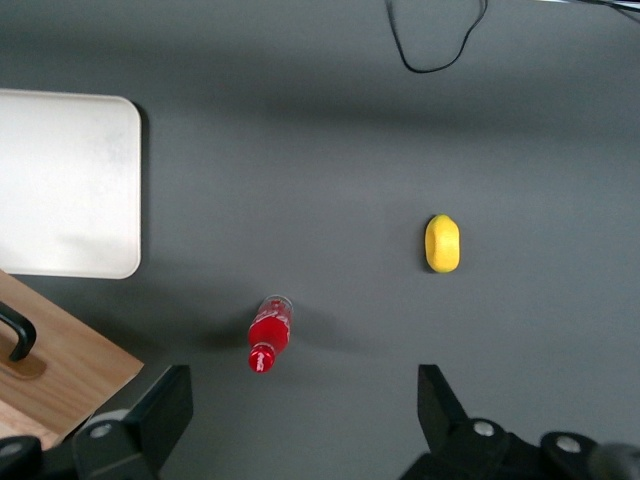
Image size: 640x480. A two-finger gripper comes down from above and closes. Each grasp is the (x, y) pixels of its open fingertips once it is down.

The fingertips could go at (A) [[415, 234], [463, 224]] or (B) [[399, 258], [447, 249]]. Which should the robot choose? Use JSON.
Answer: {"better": "A", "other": "finger_hits_object"}

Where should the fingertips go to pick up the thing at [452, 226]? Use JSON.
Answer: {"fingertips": [[417, 242], [461, 244]]}

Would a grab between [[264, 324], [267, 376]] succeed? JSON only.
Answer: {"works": true}

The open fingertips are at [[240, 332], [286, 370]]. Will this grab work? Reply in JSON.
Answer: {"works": true}

